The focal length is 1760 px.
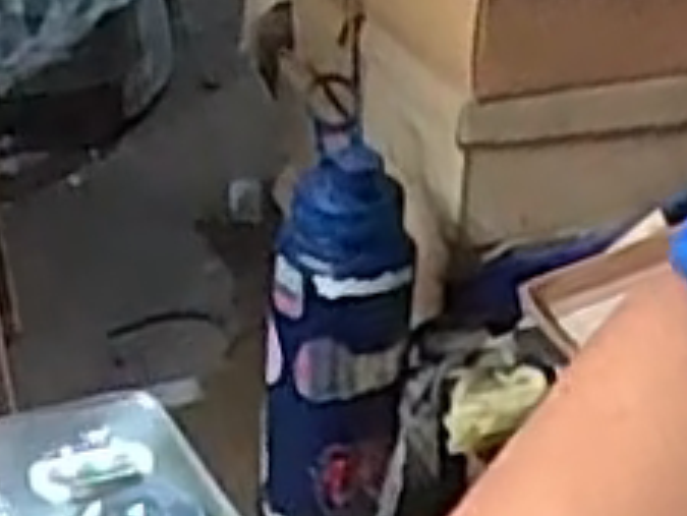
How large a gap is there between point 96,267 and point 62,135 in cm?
13.3

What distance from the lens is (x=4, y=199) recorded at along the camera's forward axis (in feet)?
5.345

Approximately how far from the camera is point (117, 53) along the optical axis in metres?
1.737

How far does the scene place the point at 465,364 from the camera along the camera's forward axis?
1.093 metres

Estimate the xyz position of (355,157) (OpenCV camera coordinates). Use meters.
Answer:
(0.007, -0.061, 1.070)

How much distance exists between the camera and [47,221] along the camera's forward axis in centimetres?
167.8

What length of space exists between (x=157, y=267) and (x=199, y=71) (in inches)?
9.01

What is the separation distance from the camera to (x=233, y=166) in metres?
1.893

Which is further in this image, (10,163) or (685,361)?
(10,163)

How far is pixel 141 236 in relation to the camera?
1760 millimetres

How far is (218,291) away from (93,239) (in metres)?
0.269

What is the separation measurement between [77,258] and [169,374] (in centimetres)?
31.9

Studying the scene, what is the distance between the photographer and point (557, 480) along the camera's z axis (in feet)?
1.078

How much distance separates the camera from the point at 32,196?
5.472 ft

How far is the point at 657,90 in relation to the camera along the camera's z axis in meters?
1.158

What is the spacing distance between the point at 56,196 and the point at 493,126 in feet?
2.252

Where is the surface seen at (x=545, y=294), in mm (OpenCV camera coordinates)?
(129, 23, 1150)

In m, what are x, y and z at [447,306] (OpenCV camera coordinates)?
(0.069, 0.032, 1.189)

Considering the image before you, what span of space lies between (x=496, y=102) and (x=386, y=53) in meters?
0.132
